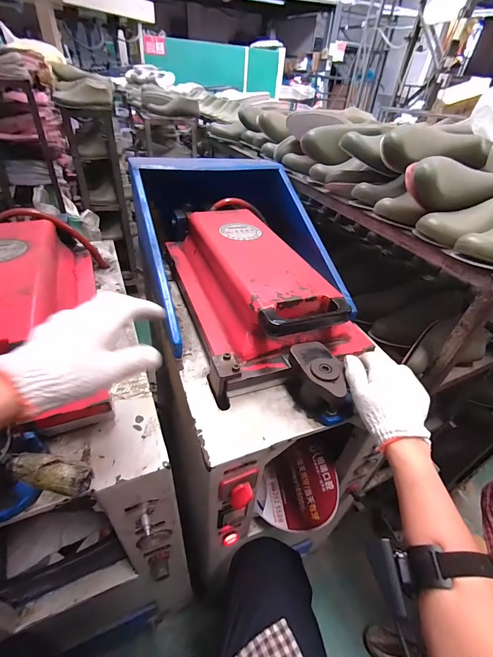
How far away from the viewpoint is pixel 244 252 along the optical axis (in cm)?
62.5

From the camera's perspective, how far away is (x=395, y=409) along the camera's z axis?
415 millimetres

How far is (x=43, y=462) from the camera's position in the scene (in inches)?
13.15

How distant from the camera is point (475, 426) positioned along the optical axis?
2.806 feet

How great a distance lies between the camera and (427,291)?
0.840 meters

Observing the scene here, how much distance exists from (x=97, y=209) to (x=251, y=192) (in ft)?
4.141

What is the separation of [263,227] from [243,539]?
27.26 inches

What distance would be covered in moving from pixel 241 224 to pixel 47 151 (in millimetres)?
1046

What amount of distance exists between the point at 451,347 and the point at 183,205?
70.1 centimetres

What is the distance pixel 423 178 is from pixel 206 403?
513 millimetres

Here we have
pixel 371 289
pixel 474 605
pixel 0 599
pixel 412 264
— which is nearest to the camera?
pixel 474 605

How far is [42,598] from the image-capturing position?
23.52 inches

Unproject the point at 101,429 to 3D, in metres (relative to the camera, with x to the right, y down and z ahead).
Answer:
(-0.208, 0.145, 0.451)

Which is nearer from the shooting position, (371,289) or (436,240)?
(436,240)

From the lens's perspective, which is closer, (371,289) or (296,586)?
(296,586)

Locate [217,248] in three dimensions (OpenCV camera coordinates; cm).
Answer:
(-5.8, -16.1, 63.4)

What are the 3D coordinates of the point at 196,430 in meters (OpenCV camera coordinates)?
(-0.072, 0.149, 0.459)

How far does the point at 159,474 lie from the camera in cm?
42.0

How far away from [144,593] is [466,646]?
0.717 metres

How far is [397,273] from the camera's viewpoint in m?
0.931

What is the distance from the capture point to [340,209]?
72.6cm

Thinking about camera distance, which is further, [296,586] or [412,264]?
[412,264]

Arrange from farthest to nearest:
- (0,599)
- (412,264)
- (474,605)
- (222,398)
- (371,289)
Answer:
(371,289)
(412,264)
(0,599)
(222,398)
(474,605)
